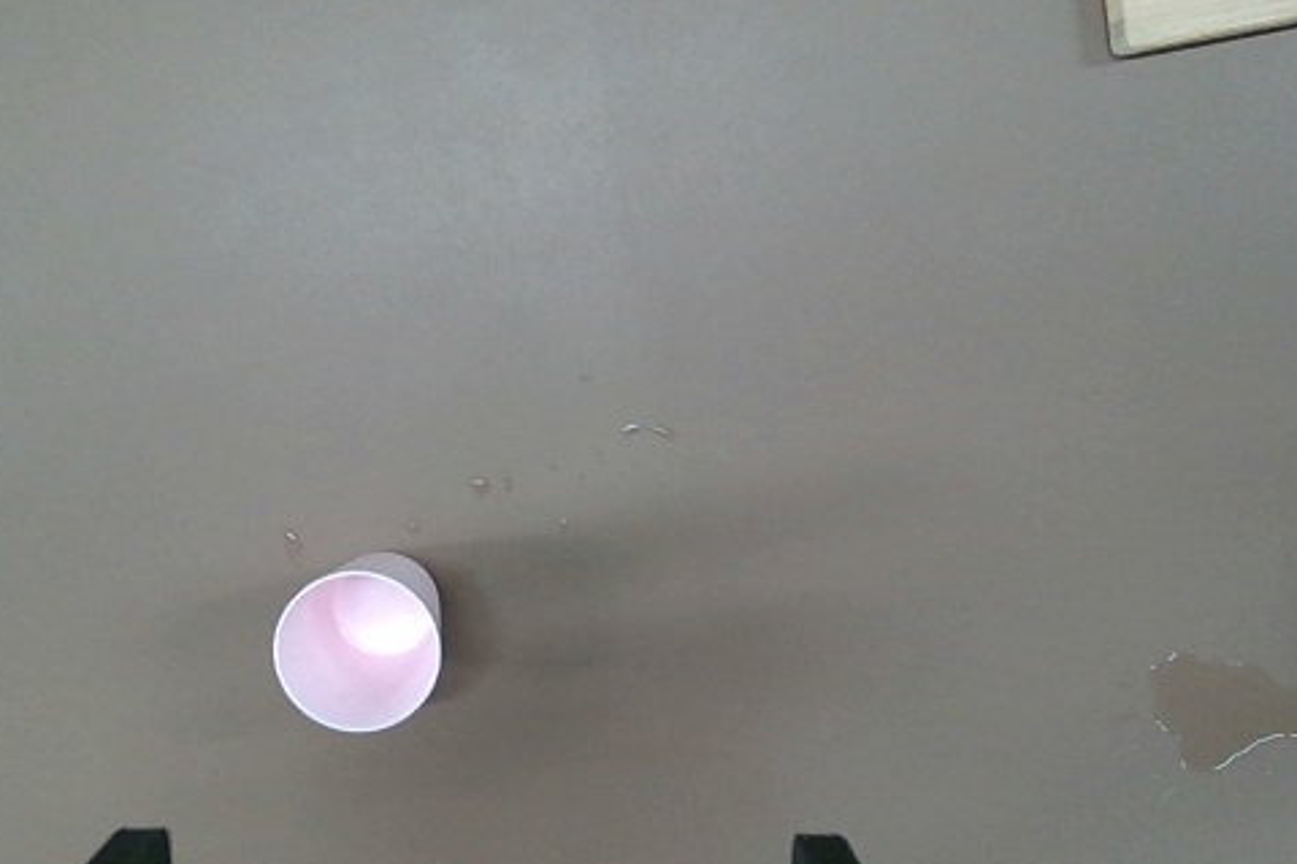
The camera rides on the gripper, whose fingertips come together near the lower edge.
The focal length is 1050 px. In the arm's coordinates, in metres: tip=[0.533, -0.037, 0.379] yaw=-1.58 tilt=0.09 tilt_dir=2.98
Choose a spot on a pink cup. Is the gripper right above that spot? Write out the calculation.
Pink cup: pixel (361, 632)
Spot straight below the gripper: (542, 452)
Error right in the image ≈ -0.097 m
Error up in the image ≈ -0.094 m
Image right, in the arm's axes = (cos(yaw), sin(yaw)) = (cos(-1.58), sin(-1.58)) = (-0.009, -1.000)
Image up, in the arm's axes = (-sin(yaw), cos(yaw)) = (1.000, -0.009)
Move = error right × image right + error up × image up = -0.097 × (-0.009, -1.000) + (-0.094) × (1.000, -0.009) = (-0.093, 0.098) m
New position = tip + move = (0.533, -0.037) + (-0.093, 0.098) = (0.440, 0.061) m
Length of the move = √((-0.093)² + 0.098²) = 0.135 m
Lined up (within 0.02 m)? 0.135 ≥ 0.02, so no
